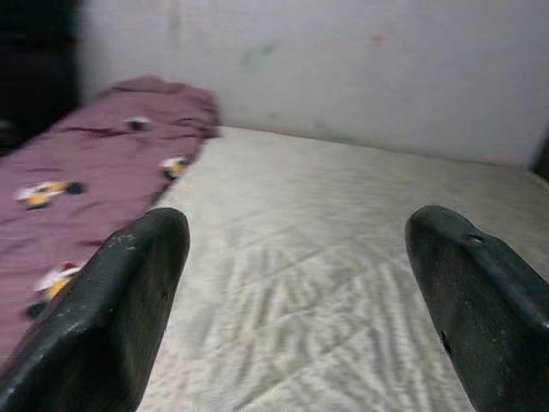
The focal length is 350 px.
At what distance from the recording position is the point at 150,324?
0.076 m

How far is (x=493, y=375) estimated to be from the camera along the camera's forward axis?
0.066 metres

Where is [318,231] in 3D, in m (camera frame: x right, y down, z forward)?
(0.102, 0.061, 0.823)

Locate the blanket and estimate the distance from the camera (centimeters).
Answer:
[94, 162], 94.6 centimeters

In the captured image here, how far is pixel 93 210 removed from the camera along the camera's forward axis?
770mm

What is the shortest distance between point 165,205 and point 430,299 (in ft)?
2.685

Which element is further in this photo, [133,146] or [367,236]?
[133,146]

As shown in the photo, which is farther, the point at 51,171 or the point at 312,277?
the point at 51,171

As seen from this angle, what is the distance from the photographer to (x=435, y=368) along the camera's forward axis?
0.536m

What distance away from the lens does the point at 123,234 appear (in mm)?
78

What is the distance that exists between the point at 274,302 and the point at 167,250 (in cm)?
55.5

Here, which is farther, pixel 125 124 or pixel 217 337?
pixel 125 124

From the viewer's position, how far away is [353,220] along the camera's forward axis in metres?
0.883

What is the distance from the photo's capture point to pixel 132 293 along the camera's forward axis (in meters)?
0.066

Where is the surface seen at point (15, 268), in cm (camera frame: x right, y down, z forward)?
(-43.6, 10.5, 59.3)

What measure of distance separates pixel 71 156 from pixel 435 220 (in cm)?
106.9

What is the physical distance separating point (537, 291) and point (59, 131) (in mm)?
1242

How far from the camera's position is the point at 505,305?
0.061 m
